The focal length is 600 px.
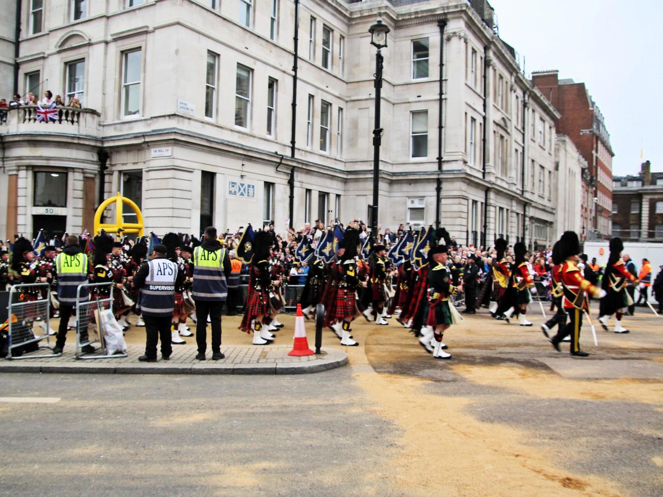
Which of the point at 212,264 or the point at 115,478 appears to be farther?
the point at 212,264

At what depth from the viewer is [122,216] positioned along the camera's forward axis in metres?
20.7

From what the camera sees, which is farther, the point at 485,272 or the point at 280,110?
the point at 280,110

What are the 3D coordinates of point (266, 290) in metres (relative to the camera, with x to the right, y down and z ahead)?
(-1.19, 0.76, 10.92)

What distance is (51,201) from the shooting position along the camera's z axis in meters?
21.6

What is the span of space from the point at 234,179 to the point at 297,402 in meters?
17.1

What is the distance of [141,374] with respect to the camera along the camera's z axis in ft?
27.8

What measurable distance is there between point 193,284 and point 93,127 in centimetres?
1512

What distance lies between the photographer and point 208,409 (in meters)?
6.61

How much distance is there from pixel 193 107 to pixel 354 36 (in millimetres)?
13379

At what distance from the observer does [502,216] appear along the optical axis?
4135 centimetres

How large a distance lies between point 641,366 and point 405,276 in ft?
18.3

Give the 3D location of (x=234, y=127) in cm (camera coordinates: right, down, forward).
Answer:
(-373, -466, 2316)

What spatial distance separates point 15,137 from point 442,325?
17634mm

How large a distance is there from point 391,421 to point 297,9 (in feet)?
78.2

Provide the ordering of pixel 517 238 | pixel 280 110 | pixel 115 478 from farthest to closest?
pixel 517 238 → pixel 280 110 → pixel 115 478

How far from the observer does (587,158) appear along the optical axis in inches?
3004

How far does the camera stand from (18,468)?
4.79 metres

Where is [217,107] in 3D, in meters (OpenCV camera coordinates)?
(-4.25, -5.24, 22.37)

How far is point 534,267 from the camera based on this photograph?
20.7 meters

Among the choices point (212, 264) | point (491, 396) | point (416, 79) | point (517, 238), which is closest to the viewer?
point (491, 396)

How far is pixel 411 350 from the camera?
34.9 ft

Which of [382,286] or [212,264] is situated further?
[382,286]
